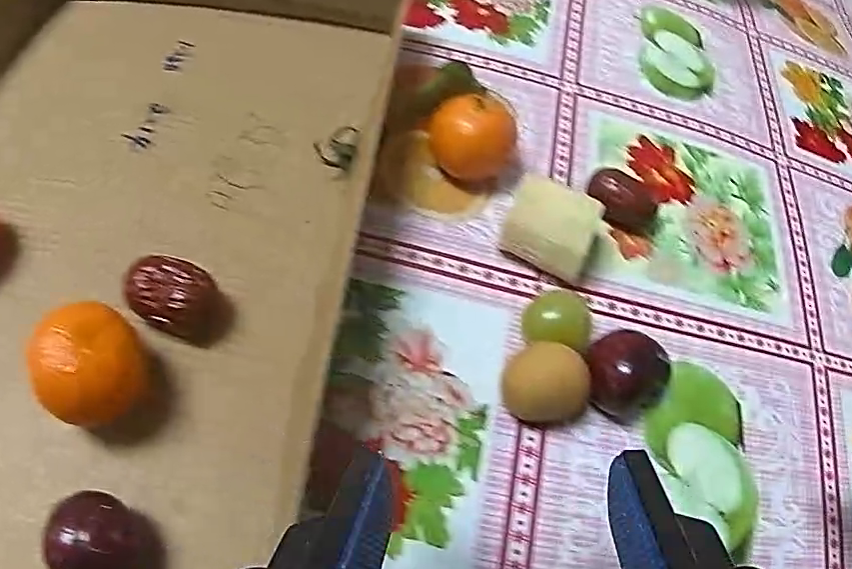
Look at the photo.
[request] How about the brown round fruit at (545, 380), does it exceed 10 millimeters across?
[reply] yes
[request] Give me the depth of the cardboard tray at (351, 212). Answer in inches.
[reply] 7.0 inches
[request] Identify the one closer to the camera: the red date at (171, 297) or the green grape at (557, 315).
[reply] the red date
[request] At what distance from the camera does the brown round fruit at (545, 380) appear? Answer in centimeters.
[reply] 18.3 centimeters
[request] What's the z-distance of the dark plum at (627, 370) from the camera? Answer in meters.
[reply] 0.192 meters
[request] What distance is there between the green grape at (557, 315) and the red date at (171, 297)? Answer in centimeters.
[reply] 12.2 centimeters
